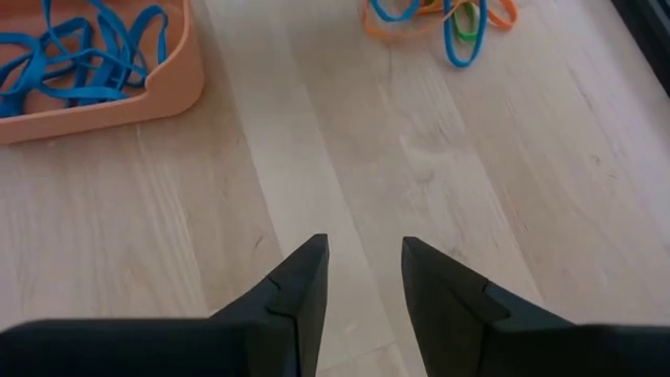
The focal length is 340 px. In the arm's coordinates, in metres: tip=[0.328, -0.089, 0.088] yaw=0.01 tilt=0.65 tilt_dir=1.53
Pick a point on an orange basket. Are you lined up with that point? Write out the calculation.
Orange basket: at (171, 92)
Where the gripper would land if lowered vertically: (347, 268)
Error right in the image ~ -0.098 m
Error up in the image ~ 0.089 m
Image right, in the arm's axes = (cos(yaw), sin(yaw)) = (cos(0.01), sin(0.01)) = (1.000, 0.010)
Image up, in the arm's axes = (-sin(yaw), cos(yaw)) = (-0.010, 1.000)
Move = error right * image right + error up * image up = -0.098 * (1.000, 0.010) + 0.089 * (-0.010, 1.000) = (-0.099, 0.088) m
New position = tip + move = (0.328, -0.089) + (-0.099, 0.088) = (0.229, -0.001) m
Distance to move = sqrt((-0.099)**2 + 0.088**2) = 0.132 m
Lined up (within 0.02 m)? 0.132 >= 0.02, so no
